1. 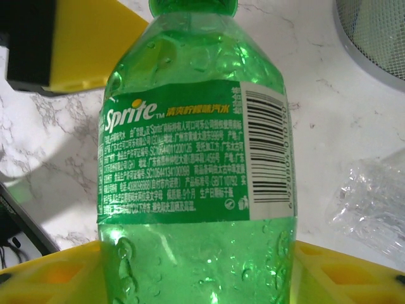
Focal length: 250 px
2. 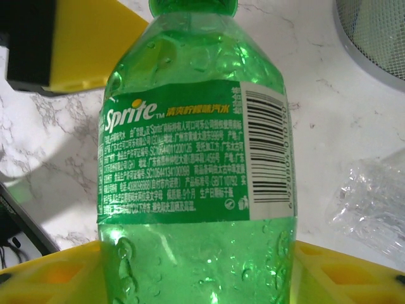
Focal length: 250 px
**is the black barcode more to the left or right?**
right

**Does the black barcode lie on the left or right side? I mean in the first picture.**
right

